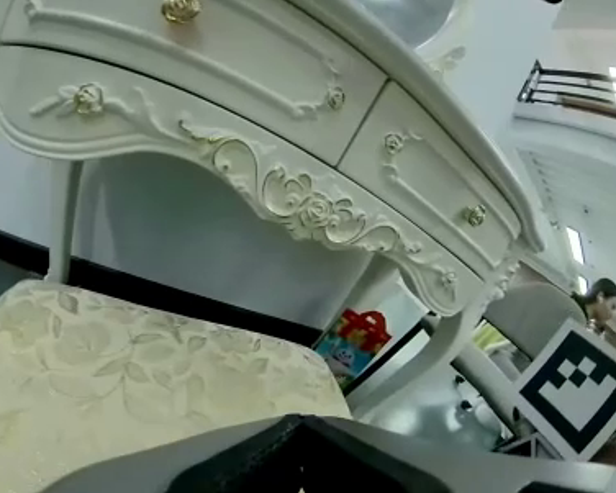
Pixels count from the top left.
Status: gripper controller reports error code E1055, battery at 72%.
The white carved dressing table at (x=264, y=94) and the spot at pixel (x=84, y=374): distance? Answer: 0.269 m
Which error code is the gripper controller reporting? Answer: The gripper controller is reporting error code E1055.
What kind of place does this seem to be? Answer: A bright indoor room with furniture
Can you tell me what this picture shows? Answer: A tilted view shows an ornate white dressing table with carved flowers and gold-toned knobs, a cream floral cushioned seat in front of it, and a black-and-white square marker off to the right.
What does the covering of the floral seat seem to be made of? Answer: Patterned fabric
